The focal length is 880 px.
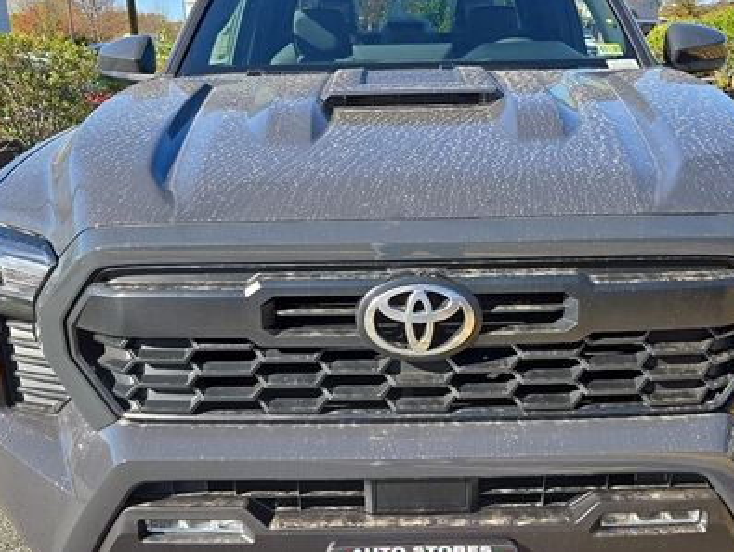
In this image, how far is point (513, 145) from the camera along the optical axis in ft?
6.29

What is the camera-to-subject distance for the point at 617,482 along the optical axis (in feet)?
5.43

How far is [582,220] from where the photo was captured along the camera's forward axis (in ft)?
5.36

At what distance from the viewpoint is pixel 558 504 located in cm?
166

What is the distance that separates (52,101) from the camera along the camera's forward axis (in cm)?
736

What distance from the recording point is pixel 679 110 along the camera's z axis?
2.15 m

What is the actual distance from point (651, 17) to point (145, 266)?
24954mm

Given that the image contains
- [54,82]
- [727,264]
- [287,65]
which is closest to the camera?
[727,264]

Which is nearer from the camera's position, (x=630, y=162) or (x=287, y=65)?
(x=630, y=162)

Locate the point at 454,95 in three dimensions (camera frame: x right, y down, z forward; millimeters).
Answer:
(222, -455, 2245)

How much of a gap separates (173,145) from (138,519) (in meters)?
0.84

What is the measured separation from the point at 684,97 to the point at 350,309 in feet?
3.96

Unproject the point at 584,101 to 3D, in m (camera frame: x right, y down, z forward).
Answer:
(0.56, -0.45, 2.26)

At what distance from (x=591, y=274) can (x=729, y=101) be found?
0.99 meters

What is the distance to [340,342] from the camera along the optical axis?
1.64 meters

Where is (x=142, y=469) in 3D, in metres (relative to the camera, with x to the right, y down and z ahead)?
(-0.41, 0.36, 1.63)

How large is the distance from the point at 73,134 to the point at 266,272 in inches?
35.4

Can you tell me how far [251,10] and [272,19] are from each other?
0.09 m

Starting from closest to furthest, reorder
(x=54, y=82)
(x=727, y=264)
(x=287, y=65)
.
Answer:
(x=727, y=264), (x=287, y=65), (x=54, y=82)

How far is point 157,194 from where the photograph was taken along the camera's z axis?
5.78 feet

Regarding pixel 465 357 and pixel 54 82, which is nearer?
pixel 465 357

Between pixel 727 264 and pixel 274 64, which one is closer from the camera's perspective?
pixel 727 264

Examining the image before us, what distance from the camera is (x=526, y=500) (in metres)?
1.68
